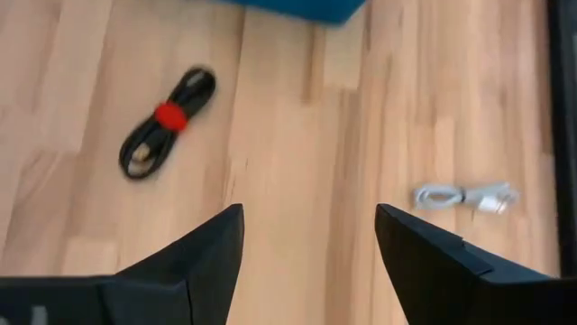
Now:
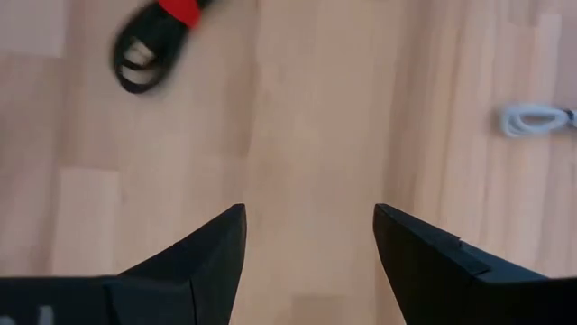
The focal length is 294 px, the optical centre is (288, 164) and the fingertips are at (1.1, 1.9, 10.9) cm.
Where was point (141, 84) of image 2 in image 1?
[140, 174]
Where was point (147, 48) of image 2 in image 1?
[148, 147]
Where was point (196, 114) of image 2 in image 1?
[181, 195]
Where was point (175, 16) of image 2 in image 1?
[168, 127]
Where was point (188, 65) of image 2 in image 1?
[177, 158]
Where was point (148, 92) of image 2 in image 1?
[145, 179]
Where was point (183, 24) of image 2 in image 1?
[174, 130]
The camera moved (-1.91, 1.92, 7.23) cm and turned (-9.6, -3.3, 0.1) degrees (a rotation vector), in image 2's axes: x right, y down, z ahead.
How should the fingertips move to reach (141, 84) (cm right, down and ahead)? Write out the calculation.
In image 1: (140, 174)
Lens distortion: small
Without the rotation = (140, 174) rotated by (9.6, 3.3, -0.1) degrees = (160, 125)
Disparity in y = 125 - 84 = 41 px
Pixels from centre = 125 - 164 = -39 px
Depth = (focal length × move down - pixels from centre × move ahead) / disparity = (294 × 1.92 - (-39) × 7.23) / 41 = (564.48 - (-281.97)) / 41 = 846.45 / 41 = 20.6 cm
Right of the camera = (x - centre x) × depth / focal length = (141 - 288) × 20.6 / 294 = -10.3 cm
Down from the camera = (y - centre y) × depth / focal length = (84 - 164) × 20.6 / 294 = -5.6 cm
From the fingertips = (right, down, depth) - fingertips = (-10.3, -5.6, 20.6) - (1.1, 1.9, 10.9) = (-11.4, -7.5, 9.7) cm
Between the fingers? no
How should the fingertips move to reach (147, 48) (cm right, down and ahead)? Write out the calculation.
In image 1: (148, 147)
Lens distortion: small
Without the rotation = (148, 147) rotated by (9.6, 3.3, -0.1) degrees = (165, 98)
Disparity in y = 98 - 48 = 50 px
Pixels from centre = 98 - 164 = -66 px
Depth = (focal length × move down - pixels from centre × move ahead) / disparity = (294 × 1.92 - (-66) × 7.23) / 50 = (564.48 - (-477.18)) / 50 = 1041.66 / 50 = 20.8 cm
Right of the camera ≈ -10.1 cm
Down from the camera ≈ -8.3 cm
From the fingertips = (right, down, depth) - fingertips = (-10.1, -8.3, 20.8) - (1.1, 1.9, 10.9) = (-11.2, -10.2, 9.9) cm
Between the fingers? no
